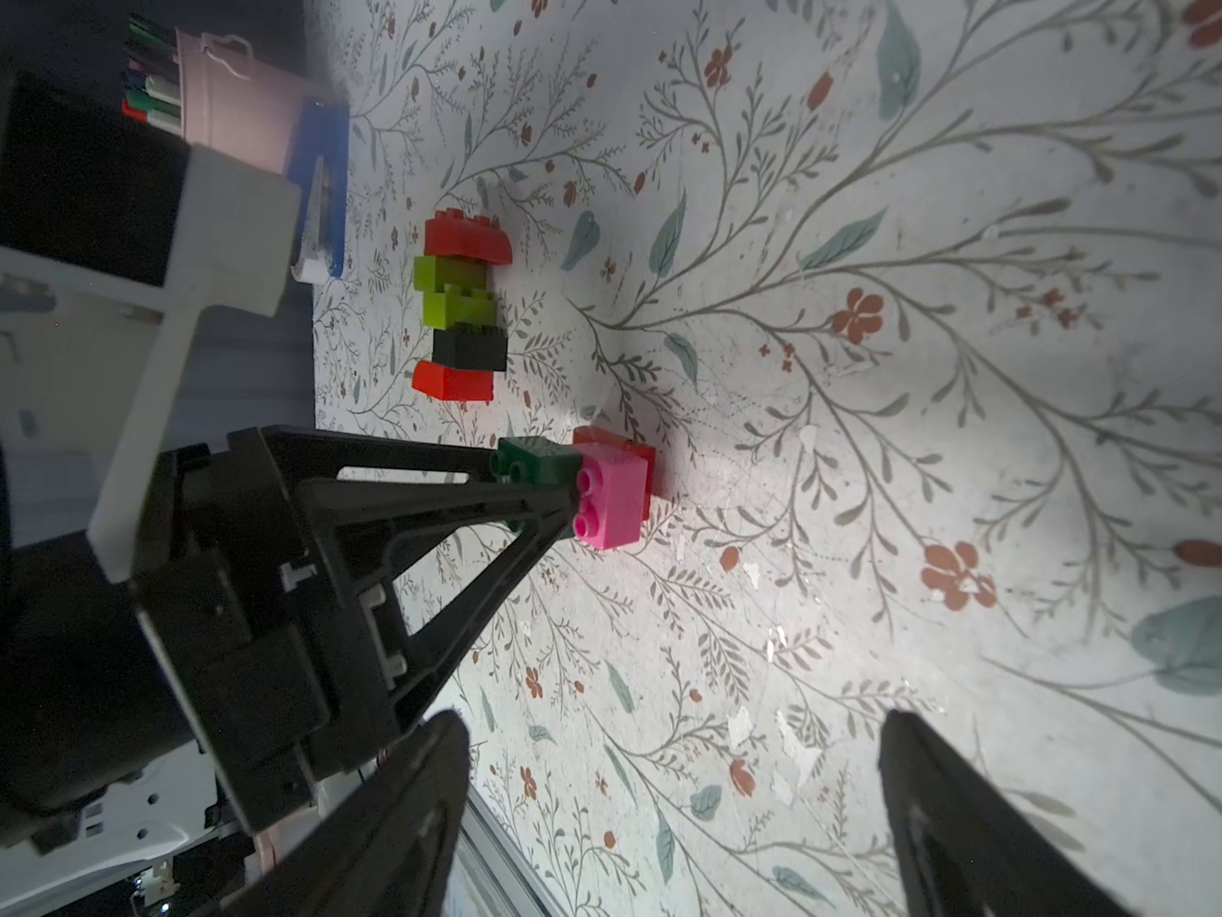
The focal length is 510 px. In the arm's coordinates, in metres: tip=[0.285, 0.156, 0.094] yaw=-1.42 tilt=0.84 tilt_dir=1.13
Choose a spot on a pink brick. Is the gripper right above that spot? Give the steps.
Pink brick: at (613, 472)
Going straight down, the gripper lands at: (878, 618)
Gap right in the image ≈ -0.086 m
Gap up in the image ≈ 0.039 m
Image right, in the arm's axes = (cos(yaw), sin(yaw)) = (cos(-1.42), sin(-1.42)) = (0.150, -0.989)
Image up, in the arm's axes = (-sin(yaw), cos(yaw)) = (0.989, 0.150)
Move = gap right × image right + gap up × image up = -0.086 × (0.150, -0.989) + 0.039 × (0.989, 0.150) = (0.026, 0.091) m
Goal = tip + move = (0.285, 0.156) + (0.026, 0.091) = (0.311, 0.247) m
Distance to move = √(0.026² + 0.091²) = 0.095 m
Lined up (within 0.02 m)? 0.095 ≥ 0.02, so no
